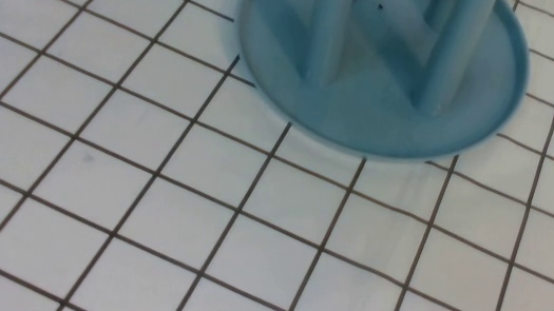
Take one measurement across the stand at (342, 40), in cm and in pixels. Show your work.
Real span ≈ 18.7 cm
Edges: (239, 40), (524, 40)
Span in pixels = 524 - 239 = 285 px
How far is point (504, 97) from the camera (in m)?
0.403
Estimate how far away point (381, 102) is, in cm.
38.8
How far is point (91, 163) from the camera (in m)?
0.340
